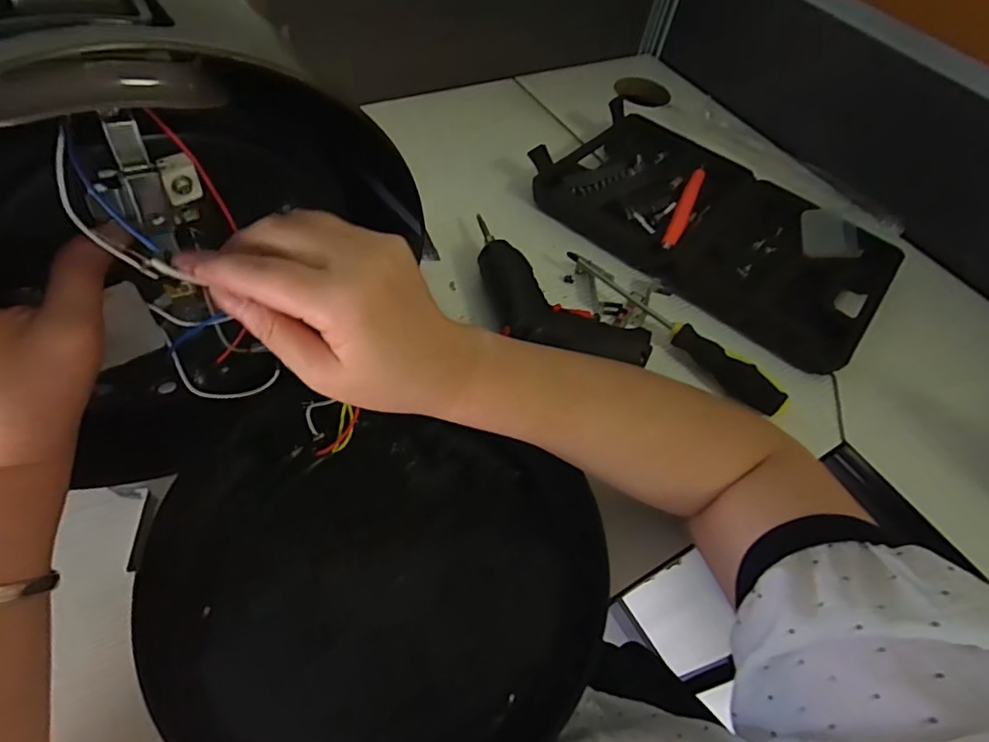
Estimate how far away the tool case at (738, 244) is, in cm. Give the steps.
Edge pixels: (531, 150), (868, 326)
Actual span parallel to the image plane ≈ 39.5 cm
Apparent span = √((868 - 531)² + (326 - 150)²) = 380 px
Focal length ≈ 540 px
Distance from the camera = focal length × actual span / apparent span = 540 × 39.5 / 380 = 56.1 cm
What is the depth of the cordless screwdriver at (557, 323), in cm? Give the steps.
Edge pixels: (478, 254), (643, 367)
Actual span parallel to the image plane ≈ 17.6 cm
Apparent span = √((643 - 478)² + (367 - 254)²) = 200 px
Distance from the camera = focal length × actual span / apparent span = 540 × 17.6 / 200 = 47.5 cm
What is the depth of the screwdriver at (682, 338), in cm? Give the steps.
Edge pixels: (569, 258), (787, 398)
Actual span parallel to the image plane ≈ 22.7 cm
Apparent span = √((787 - 569)² + (398 - 258)²) = 259 px
Distance from the camera = focal length × actual span / apparent span = 540 × 22.7 / 259 = 47.3 cm
